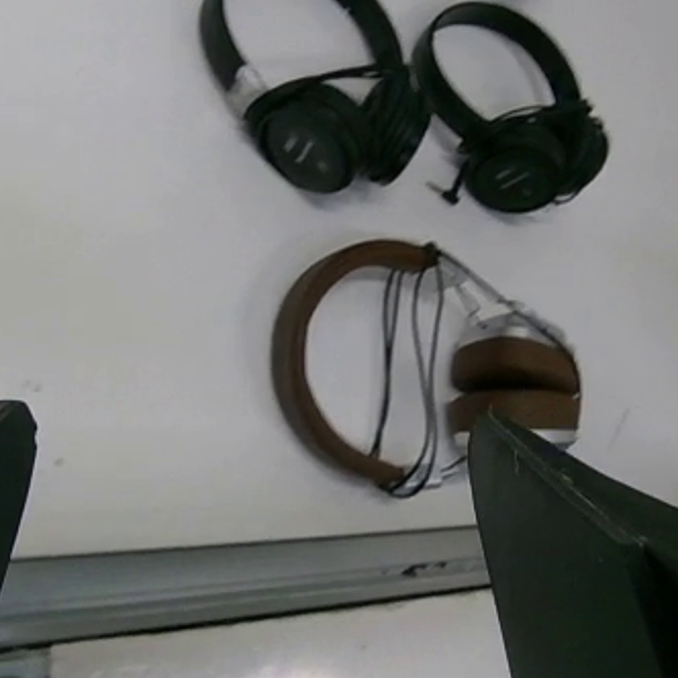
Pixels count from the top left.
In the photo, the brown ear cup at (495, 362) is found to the right of the gripper.
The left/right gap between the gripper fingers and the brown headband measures 3.1in right.
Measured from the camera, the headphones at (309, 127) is 18.4in away.
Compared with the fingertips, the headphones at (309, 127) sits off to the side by 0.8in right.
